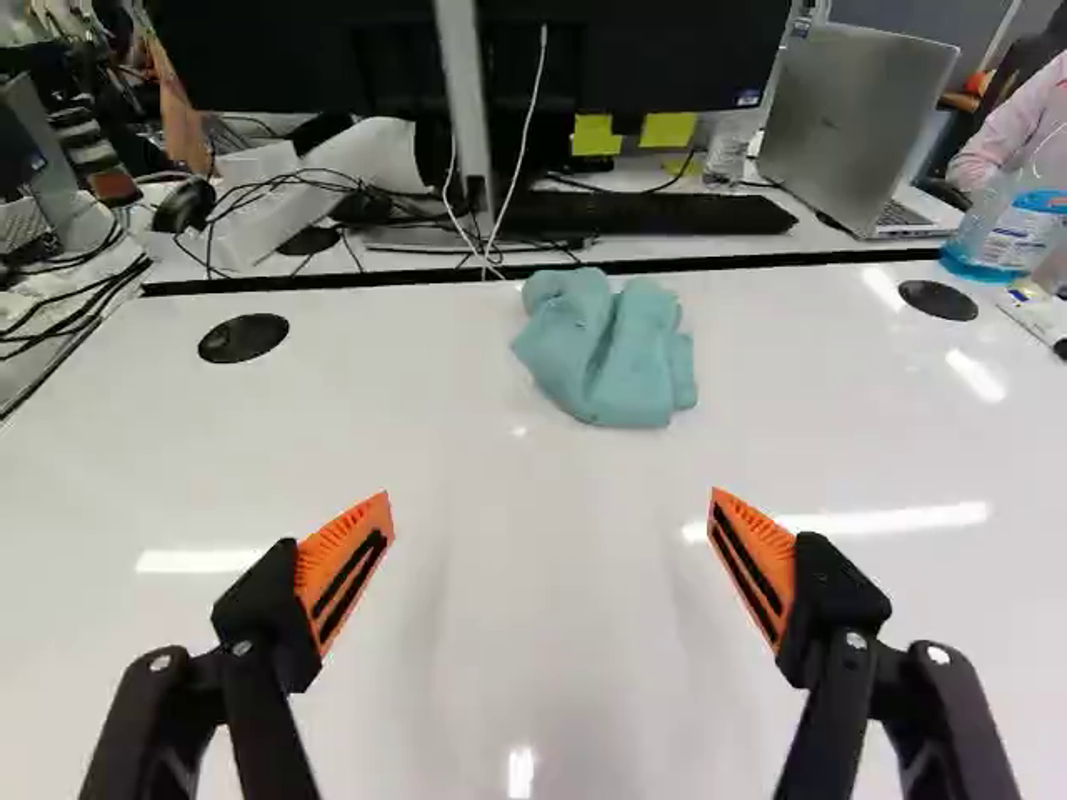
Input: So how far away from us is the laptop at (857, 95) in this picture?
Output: Roughly 53.9 centimetres from the viewpoint.
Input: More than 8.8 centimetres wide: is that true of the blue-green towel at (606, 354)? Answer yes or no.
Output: Yes
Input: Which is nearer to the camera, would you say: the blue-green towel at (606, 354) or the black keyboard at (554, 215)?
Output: The blue-green towel is the nearer one.
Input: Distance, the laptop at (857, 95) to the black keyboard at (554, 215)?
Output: Somewhere around 45.5 centimetres.
